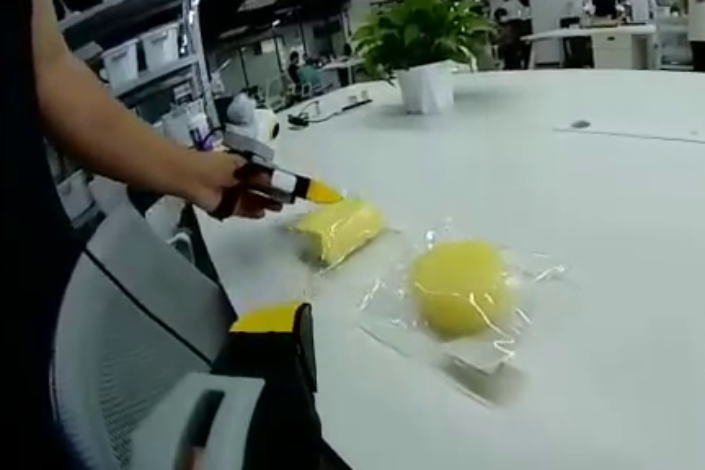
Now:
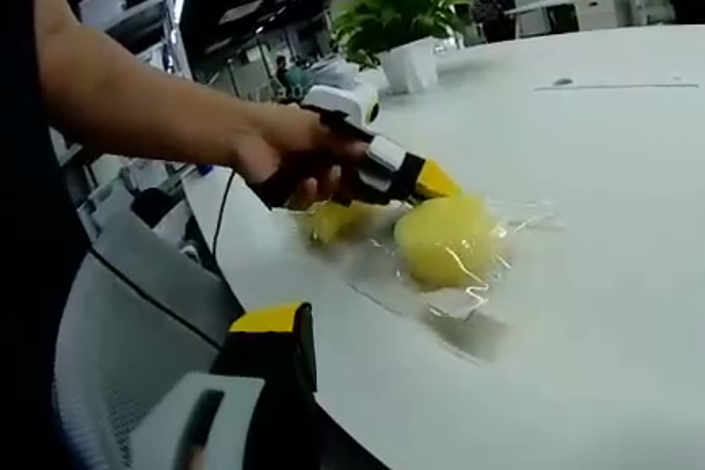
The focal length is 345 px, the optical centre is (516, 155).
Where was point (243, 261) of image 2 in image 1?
[242, 272]
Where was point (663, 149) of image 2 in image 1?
[679, 209]
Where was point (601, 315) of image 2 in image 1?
[611, 376]
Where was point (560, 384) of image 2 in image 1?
[569, 439]
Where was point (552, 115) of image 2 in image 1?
[569, 159]
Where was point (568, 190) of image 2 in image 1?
[584, 244]
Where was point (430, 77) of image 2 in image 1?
[445, 100]
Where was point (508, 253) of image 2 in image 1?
[528, 308]
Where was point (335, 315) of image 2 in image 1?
[340, 347]
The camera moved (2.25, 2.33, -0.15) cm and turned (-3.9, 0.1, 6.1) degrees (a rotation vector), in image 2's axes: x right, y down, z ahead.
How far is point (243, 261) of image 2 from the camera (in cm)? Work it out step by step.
In image 1: (242, 272)
Lens distortion: too large to triangulate
Depth by eye ≈ 32.6 cm
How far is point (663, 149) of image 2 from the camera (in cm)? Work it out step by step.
In image 1: (679, 209)
Lens distortion: too large to triangulate
Depth by eye ≈ 34.9 cm
